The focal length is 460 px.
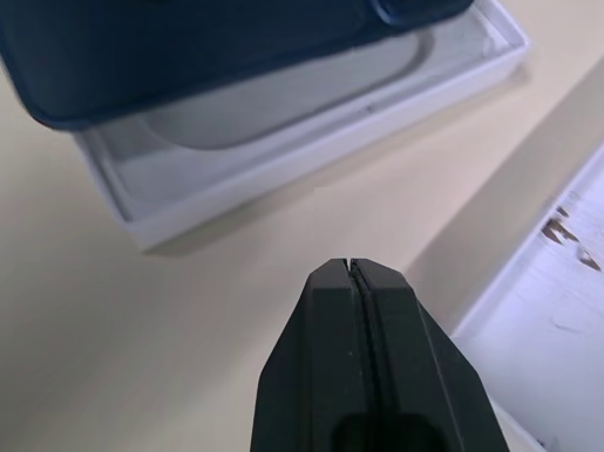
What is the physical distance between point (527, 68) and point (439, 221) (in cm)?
8.7

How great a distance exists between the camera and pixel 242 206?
0.552 ft

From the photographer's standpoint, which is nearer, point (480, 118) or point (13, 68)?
point (13, 68)

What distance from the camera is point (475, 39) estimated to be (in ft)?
0.67

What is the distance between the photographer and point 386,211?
173 millimetres

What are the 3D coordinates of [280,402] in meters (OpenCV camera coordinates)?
(-0.003, 0.024, 0.061)

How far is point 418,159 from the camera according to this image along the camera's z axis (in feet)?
0.60

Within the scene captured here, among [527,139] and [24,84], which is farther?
[527,139]

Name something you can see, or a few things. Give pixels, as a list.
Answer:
- handset (209, 26)

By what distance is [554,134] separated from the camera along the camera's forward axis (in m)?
0.19

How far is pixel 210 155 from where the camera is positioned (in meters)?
0.17

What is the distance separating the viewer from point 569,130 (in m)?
0.19

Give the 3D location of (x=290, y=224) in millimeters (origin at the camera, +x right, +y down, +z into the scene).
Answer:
(-4, -1, 167)

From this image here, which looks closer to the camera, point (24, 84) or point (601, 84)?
point (24, 84)

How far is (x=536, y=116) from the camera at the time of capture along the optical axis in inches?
7.63

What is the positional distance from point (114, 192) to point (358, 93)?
101 mm

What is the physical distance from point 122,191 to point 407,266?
0.10 meters

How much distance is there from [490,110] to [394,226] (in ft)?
0.23
